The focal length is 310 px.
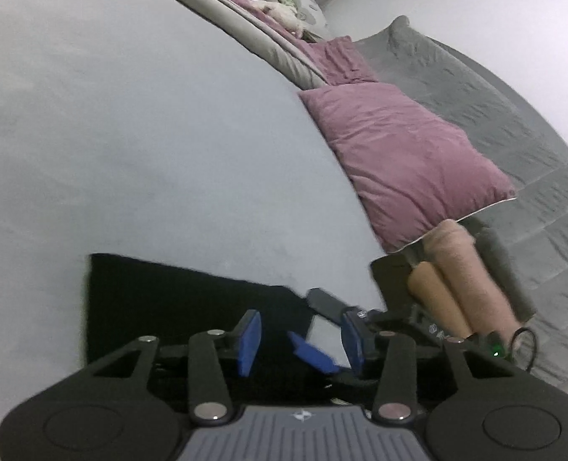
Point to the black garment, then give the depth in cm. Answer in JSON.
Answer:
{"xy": [181, 302], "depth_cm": 22.9}

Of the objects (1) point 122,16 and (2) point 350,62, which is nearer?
(1) point 122,16

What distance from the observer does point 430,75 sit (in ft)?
3.636

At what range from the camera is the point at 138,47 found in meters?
0.399

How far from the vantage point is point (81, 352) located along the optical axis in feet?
0.497

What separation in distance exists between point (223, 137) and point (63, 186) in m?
0.270

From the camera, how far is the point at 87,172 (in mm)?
226

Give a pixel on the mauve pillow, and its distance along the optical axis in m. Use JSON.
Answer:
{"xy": [404, 159], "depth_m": 0.697}

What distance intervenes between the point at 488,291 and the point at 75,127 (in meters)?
0.569

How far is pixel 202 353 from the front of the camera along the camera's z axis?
0.279 ft

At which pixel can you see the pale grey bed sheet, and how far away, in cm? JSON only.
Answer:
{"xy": [130, 143], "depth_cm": 28.5}

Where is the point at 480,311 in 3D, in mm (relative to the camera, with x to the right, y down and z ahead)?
(297, 121, 395)

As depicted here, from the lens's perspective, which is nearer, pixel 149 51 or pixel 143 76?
pixel 143 76

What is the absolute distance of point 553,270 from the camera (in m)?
0.587

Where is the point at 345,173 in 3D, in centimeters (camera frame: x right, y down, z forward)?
(15.8, -14.9, 79.1)

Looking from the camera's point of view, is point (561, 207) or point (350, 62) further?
point (350, 62)

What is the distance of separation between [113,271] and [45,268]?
0.175ft

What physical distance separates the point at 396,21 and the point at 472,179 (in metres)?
1.291

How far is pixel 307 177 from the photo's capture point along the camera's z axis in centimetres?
58.7

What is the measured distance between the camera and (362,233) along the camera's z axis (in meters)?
0.631
